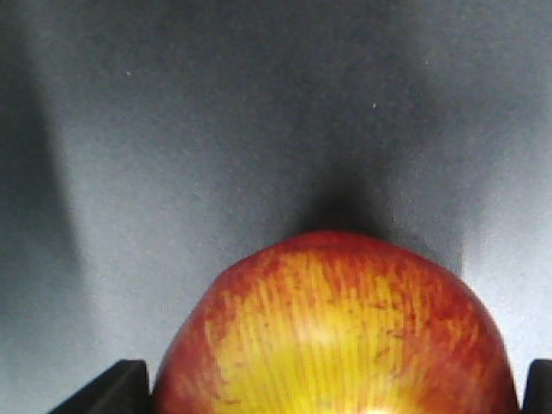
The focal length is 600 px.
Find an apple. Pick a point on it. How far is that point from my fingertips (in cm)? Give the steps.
Where the fingertips would meet: at (345, 406), depth ≈ 12.0 cm
Apple: at (336, 412), depth ≈ 9.7 cm
Ahead = object depth − fingertip depth = 9.7 − 12.0 = -2.3 cm
Right of the fingertips ≈ -0.2 cm
Down from the fingertips ≈ -0.5 cm
Distance = √(ahead² + right² + down²) = √((-2.3)² + (-0.2)² + (-0.5)²) = 2.4 cm
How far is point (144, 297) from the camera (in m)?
0.182
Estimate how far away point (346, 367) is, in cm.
9.7
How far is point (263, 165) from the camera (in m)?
0.168
